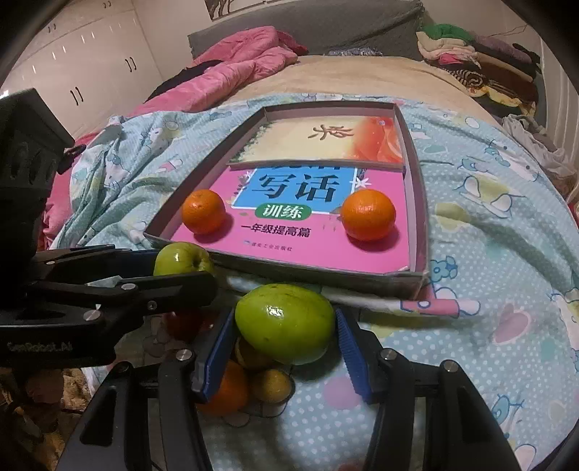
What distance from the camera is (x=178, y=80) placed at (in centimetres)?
97.1

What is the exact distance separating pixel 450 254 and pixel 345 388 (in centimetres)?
11.9

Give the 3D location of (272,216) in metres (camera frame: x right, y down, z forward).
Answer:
(-0.013, -0.032, 0.189)

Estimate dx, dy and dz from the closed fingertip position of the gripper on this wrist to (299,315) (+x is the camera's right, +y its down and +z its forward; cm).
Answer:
(0.4, -0.8, -3.0)

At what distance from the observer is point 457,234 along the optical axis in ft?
0.452

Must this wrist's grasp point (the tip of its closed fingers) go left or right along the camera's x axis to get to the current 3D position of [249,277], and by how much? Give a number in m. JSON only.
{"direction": "left", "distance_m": 0.027}

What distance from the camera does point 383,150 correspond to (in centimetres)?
20.5

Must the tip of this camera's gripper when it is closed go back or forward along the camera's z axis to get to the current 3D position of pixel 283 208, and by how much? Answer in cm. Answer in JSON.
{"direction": "forward", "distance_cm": 6.3}

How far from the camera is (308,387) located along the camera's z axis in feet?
0.372

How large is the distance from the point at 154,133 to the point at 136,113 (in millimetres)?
224

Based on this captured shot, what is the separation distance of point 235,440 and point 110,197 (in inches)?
16.40

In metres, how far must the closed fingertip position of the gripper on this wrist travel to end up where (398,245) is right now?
0.089

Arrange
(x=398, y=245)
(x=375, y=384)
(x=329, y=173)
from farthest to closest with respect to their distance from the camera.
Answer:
(x=329, y=173) > (x=398, y=245) > (x=375, y=384)

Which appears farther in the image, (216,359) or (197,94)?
(197,94)

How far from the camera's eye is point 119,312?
0.222 ft

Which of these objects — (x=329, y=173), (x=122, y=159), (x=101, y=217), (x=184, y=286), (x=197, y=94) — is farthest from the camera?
(x=197, y=94)

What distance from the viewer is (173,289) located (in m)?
0.095

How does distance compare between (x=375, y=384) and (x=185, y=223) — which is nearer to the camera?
(x=375, y=384)

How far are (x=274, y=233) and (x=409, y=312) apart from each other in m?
0.116

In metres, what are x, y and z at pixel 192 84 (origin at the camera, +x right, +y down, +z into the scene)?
(-0.309, -0.550, 0.518)

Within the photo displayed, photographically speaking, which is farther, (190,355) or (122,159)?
(122,159)

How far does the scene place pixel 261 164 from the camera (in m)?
0.241

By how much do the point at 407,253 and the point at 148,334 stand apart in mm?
212

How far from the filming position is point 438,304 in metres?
0.099

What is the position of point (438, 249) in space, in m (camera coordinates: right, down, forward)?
(0.112, -0.003, 0.137)

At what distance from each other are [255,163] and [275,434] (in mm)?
257

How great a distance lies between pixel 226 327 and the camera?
98 millimetres
